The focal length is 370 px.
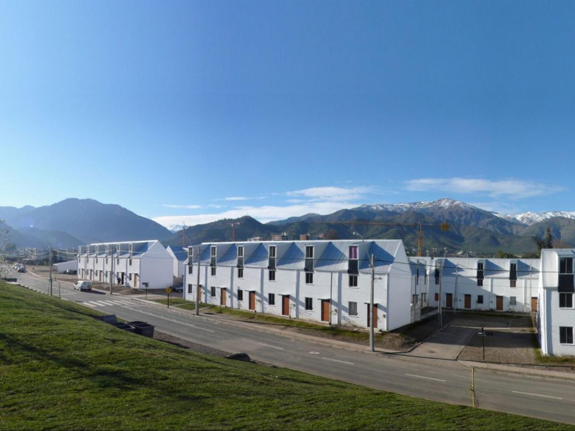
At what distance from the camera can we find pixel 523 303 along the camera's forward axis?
185 ft

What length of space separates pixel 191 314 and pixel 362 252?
971 inches

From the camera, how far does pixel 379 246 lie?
137ft

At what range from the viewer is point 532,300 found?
56.1m

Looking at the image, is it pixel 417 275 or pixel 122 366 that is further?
pixel 417 275

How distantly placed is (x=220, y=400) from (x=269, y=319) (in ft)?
113

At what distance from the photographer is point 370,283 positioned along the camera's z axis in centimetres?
3940

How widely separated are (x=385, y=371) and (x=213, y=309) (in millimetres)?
32315

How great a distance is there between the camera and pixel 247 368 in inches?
761

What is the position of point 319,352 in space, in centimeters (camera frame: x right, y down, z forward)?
(265, 1152, 3132)

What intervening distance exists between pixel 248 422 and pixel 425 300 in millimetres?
54618

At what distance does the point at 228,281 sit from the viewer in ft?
178

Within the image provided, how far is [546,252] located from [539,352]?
8815 mm

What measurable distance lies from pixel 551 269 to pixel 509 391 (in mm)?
14491

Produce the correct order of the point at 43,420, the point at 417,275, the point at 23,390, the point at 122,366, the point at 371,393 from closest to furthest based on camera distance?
the point at 43,420 → the point at 23,390 → the point at 122,366 → the point at 371,393 → the point at 417,275

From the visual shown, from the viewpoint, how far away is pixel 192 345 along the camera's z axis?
30.0m

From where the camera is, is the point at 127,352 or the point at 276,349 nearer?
the point at 127,352

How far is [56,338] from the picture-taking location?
15939 mm

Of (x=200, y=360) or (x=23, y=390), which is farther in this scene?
(x=200, y=360)

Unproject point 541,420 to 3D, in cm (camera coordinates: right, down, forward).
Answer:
(844, 685, 1242)

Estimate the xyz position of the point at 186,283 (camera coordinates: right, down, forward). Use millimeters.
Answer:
(-16913, 11437, 62661)

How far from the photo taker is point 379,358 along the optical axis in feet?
99.2

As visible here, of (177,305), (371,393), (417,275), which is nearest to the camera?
(371,393)
